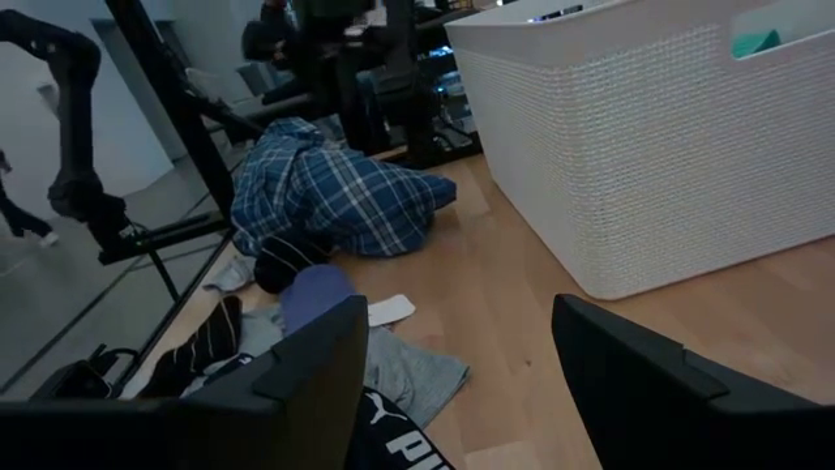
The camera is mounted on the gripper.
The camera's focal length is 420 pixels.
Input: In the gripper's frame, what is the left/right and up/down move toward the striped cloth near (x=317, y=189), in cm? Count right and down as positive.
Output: -13.7, 7.4
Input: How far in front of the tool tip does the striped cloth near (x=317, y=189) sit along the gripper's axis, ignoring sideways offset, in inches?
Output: 16.4
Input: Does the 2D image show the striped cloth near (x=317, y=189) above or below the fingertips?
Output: above
